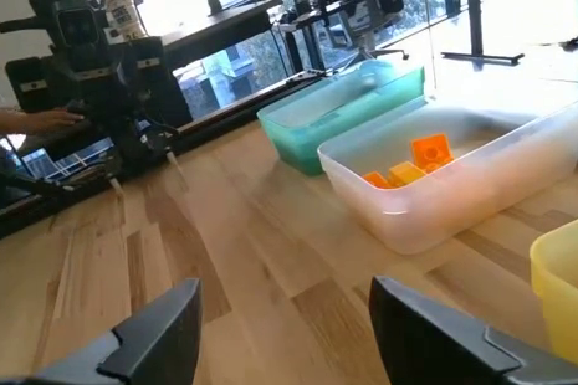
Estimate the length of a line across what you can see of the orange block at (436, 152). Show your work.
Real size ~ 3.3 cm
Opposite edges: (414, 158), (450, 149)
Size in pixels = sqrt((450 - 414)**2 + (158 - 149)**2) = 37 px
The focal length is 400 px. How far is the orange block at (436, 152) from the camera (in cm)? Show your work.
Distance from the camera = focal length * real size / size in pixels = 400 * 3.3 / 37 = 35.7 cm
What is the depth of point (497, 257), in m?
0.285
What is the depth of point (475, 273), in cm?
27.9
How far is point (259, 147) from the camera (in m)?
0.628
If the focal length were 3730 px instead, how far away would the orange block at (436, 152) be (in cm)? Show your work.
Distance from the camera = focal length * real size / size in pixels = 3730 * 3.3 / 37 = 332.7 cm
